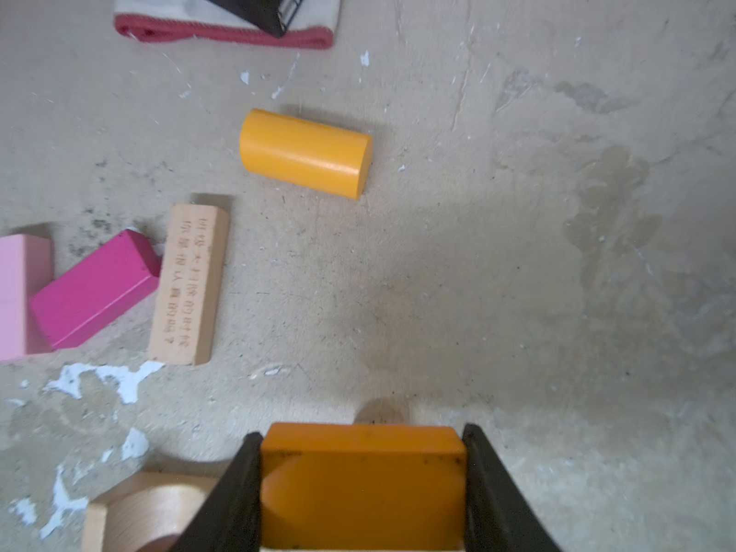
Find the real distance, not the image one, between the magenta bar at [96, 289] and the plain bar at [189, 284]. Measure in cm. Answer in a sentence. distance from the magenta bar at [96, 289] to the plain bar at [189, 284] is roughly 4.7 centimeters
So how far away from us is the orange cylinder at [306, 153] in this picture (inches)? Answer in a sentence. Relative to the camera, the orange cylinder at [306, 153] sits at a depth of 5.7 inches.
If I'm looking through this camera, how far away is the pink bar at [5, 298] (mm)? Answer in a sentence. The camera is separated from the pink bar at [5, 298] by 149 millimeters.
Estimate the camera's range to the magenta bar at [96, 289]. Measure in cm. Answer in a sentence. The distance between the lens and the magenta bar at [96, 289] is 14.9 centimeters.
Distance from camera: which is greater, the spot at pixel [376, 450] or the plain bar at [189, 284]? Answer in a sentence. Ranking the spot at pixel [376, 450] and the plain bar at [189, 284] by depth, the farther comes out as the plain bar at [189, 284].
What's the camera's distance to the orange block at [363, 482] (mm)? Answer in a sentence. The distance between the lens and the orange block at [363, 482] is 83 millimeters.
